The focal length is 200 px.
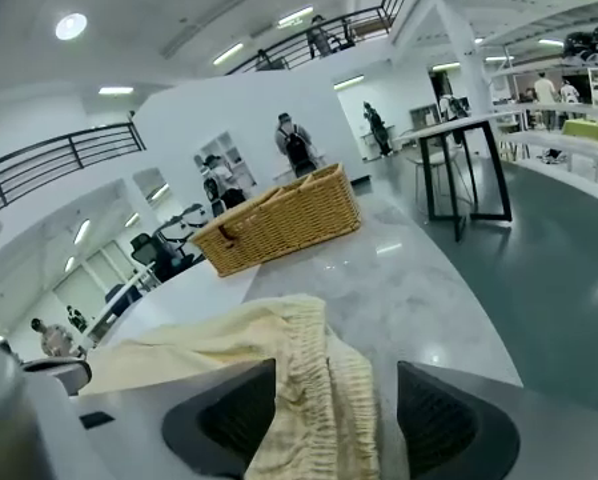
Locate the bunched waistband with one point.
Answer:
[309,464]

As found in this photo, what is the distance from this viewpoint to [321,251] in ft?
0.96

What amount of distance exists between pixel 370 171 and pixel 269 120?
2.26 metres

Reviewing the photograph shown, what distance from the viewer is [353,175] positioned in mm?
3559

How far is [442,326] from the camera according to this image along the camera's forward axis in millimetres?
111

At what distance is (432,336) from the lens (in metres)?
0.11

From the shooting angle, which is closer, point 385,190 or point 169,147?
point 385,190

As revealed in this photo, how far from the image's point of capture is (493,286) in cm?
72.4

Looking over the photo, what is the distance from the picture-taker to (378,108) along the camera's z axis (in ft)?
15.64

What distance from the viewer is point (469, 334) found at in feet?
0.32

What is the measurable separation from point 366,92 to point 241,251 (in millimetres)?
6139

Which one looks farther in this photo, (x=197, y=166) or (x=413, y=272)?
(x=197, y=166)

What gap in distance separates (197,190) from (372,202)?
4.49 meters

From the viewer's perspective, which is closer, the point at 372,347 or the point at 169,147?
the point at 372,347

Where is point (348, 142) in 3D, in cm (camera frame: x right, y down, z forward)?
(81.4, -174.0, 333.9)

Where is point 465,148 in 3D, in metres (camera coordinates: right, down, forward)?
(1.227, -0.750, 1.174)

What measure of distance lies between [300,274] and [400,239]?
137 mm

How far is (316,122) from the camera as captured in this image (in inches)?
129.42
